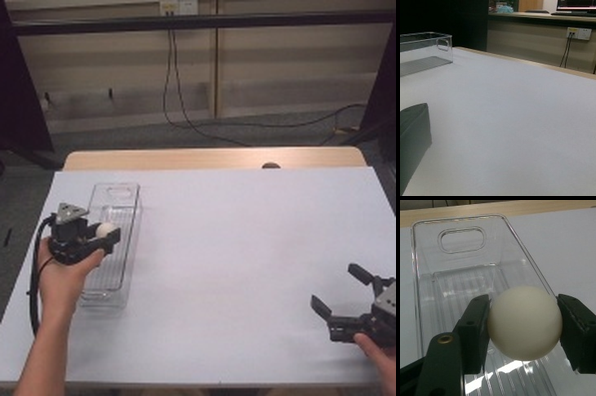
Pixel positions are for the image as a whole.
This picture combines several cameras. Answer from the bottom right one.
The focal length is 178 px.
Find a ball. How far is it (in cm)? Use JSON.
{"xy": [525, 322], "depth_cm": 7.5}
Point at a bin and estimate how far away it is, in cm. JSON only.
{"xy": [455, 277], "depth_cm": 23.7}
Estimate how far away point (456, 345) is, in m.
0.068
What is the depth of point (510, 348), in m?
0.083
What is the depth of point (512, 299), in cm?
7.7
